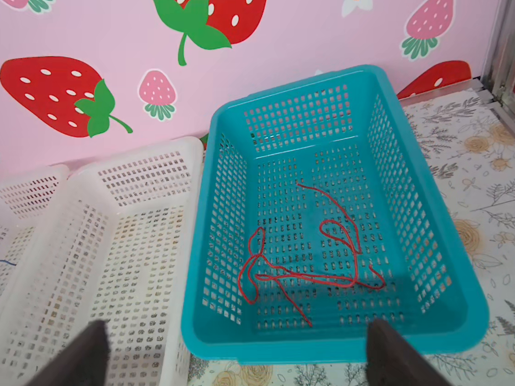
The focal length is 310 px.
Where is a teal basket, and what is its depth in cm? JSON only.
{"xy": [278, 348], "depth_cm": 26.2}
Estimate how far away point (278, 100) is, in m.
0.486
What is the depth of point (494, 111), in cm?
45.7
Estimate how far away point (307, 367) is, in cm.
33.7
